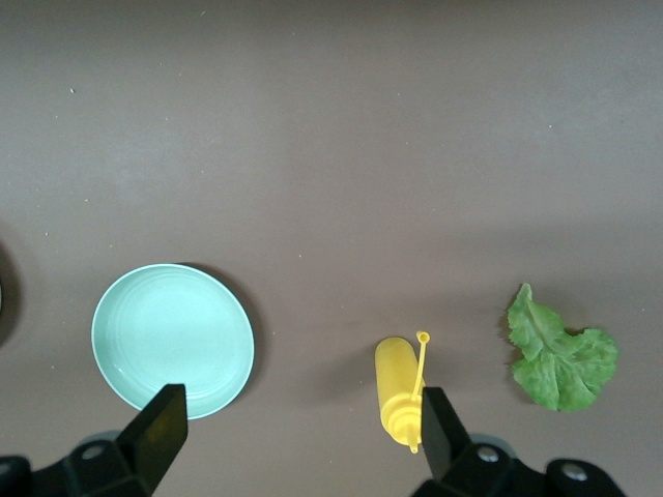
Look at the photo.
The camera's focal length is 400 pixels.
How far forward is the leaf, measured from the fingertips along where the gripper points (centimetres)? Tell me briefly.

29.2cm from the fingertips.

Is it a move to the right to line the TCP up with the leaf? Reply YES or NO.

YES

Relative to my fingertips, how far to the side is the plate at (x=169, y=325) (centimetres)? Answer in a sentence.

It's 19.0cm to the left.

How far forward along the tool axis does the plate at (x=169, y=325) sit relative to the gripper's fingertips (centimetres)? Tell me briefly.

32.5cm or so.

